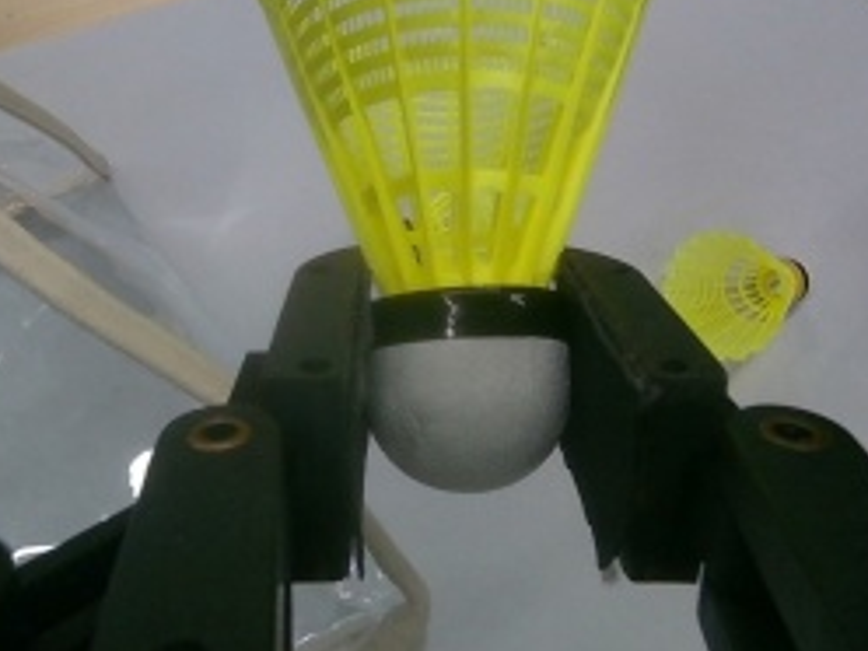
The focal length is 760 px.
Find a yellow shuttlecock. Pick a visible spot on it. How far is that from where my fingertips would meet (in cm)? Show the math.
Where the fingertips would meet: pixel (454, 316), depth ≈ 11.4 cm
Yellow shuttlecock: pixel (736, 288), depth ≈ 38.6 cm
Ahead = object depth − fingertip depth = 38.6 − 11.4 = 27.2 cm
Right of the fingertips ≈ 16.7 cm
Down from the fingertips ≈ 0.4 cm
Straight-line distance = √(ahead² + right² + down²) = √(27.2² + 16.7² + 0.4²) = 31.9 cm
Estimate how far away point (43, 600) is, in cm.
6.4
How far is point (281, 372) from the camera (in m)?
0.076
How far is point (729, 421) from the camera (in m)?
0.072
